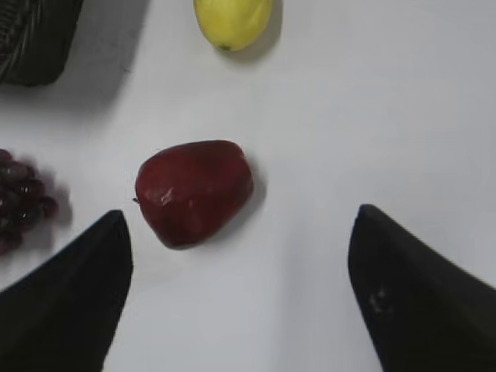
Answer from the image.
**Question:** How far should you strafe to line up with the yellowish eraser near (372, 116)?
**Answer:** I can't spot any yellowish eraser.

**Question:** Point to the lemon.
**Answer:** (234, 5)

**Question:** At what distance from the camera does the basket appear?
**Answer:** 27.6 centimetres.

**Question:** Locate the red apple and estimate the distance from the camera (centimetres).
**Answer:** (193, 191), 25.8 centimetres

